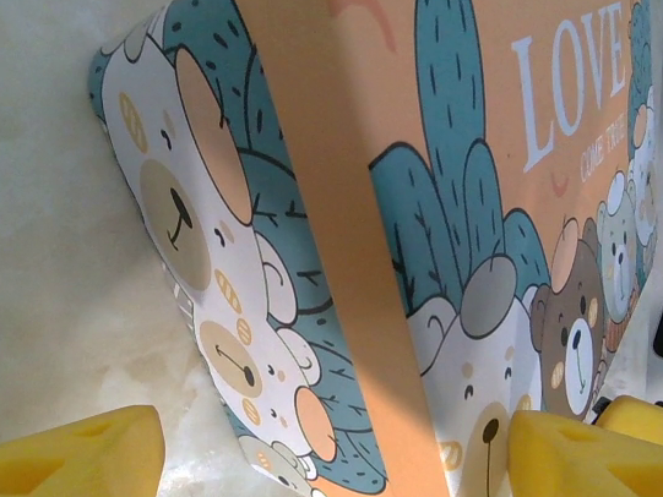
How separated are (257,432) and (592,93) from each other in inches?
4.64

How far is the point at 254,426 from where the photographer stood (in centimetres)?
12.0

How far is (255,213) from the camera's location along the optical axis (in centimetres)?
7.6

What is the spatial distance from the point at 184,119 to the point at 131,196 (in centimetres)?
3.9

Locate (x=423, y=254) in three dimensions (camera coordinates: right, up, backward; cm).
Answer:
(1.2, -0.1, -6.5)

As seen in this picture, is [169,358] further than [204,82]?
Yes

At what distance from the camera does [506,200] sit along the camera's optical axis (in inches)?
3.32

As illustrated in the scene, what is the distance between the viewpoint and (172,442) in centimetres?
12.0

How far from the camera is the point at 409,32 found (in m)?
0.062

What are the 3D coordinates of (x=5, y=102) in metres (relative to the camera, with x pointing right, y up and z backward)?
(-0.063, 0.028, -0.092)

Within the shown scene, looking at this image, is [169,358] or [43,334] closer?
[43,334]

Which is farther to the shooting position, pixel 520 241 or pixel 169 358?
pixel 169 358

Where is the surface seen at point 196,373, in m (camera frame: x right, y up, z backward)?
(-0.035, -0.033, -0.125)

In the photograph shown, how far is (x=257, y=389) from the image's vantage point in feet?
0.350

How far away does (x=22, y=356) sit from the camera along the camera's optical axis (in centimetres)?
9.5

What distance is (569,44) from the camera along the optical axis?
0.339ft

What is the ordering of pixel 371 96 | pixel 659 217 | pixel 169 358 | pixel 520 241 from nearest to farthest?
1. pixel 371 96
2. pixel 520 241
3. pixel 169 358
4. pixel 659 217

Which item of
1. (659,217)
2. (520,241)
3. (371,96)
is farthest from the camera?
(659,217)

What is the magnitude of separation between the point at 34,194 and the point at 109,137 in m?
0.019

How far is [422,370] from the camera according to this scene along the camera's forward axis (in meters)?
0.066

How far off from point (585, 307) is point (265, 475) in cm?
10.2

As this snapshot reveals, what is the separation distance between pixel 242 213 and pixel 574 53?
82 millimetres

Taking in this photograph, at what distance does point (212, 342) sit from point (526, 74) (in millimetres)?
86
